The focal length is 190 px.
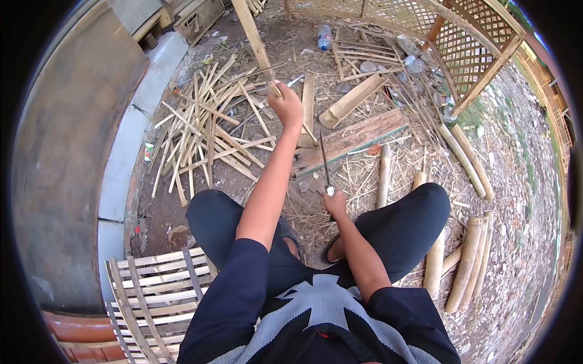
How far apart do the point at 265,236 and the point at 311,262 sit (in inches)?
17.70

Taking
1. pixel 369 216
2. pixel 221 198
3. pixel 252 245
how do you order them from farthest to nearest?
pixel 369 216, pixel 221 198, pixel 252 245

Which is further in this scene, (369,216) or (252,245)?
(369,216)

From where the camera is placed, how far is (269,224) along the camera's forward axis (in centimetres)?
35.2

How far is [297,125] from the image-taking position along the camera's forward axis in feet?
1.265

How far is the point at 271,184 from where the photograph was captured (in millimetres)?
358

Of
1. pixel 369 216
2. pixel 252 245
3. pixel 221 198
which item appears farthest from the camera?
pixel 369 216

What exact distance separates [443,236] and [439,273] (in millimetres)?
177

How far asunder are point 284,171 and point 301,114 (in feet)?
0.431

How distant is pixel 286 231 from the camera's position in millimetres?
718

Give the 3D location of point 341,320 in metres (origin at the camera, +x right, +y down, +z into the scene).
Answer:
(0.077, 0.224, 0.251)

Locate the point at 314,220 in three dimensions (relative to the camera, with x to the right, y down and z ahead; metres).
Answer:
(0.076, 0.139, 0.776)

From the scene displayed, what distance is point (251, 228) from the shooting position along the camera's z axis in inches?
12.95

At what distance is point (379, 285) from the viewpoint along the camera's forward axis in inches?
13.48

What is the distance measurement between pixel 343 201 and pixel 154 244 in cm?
95.5

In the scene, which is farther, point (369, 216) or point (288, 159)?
point (369, 216)

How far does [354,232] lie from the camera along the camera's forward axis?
472 mm

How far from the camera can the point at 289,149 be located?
0.381 meters

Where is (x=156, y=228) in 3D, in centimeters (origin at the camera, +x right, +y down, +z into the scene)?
(-72.6, 21.0, 75.0)

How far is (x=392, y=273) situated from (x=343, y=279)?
134 mm

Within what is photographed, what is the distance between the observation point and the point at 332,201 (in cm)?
60.1

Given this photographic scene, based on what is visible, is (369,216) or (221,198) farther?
(369,216)

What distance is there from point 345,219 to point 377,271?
18.9 cm
